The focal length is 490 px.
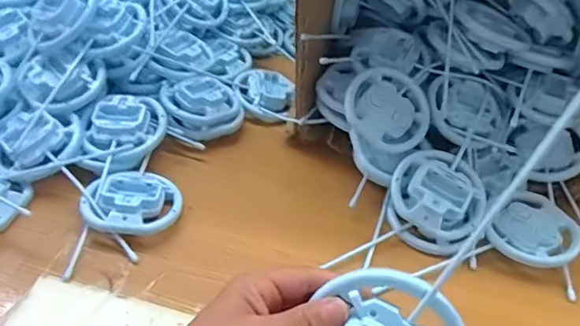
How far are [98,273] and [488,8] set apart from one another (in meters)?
0.569

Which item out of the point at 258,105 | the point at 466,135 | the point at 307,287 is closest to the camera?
the point at 307,287

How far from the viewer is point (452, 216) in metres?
0.532

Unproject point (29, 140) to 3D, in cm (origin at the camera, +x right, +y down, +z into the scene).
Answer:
(-30.7, -2.6, 57.6)

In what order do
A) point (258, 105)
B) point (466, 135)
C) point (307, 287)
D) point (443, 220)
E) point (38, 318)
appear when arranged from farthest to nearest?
point (258, 105)
point (466, 135)
point (443, 220)
point (38, 318)
point (307, 287)

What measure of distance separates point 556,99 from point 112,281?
573 mm

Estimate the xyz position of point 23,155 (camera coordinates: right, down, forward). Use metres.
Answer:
(-0.314, -0.009, 0.575)

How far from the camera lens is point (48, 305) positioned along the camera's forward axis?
0.462 meters

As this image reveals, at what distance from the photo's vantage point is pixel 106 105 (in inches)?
24.46

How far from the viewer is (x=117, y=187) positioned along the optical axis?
54.1 centimetres

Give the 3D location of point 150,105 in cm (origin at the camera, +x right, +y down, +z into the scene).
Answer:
(-18.1, -7.5, 63.2)

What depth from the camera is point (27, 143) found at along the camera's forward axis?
576mm

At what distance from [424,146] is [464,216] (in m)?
0.105

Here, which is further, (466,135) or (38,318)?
(466,135)

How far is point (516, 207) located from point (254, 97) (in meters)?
0.379

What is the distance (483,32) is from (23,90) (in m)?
0.581

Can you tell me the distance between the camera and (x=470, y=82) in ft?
2.026

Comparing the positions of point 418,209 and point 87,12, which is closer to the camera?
point 418,209

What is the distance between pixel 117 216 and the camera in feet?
1.697

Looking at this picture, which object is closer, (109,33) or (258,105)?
(109,33)

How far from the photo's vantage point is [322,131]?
66.3 cm

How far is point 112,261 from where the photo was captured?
0.508 meters

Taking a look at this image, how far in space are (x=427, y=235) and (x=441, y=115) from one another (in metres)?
0.154
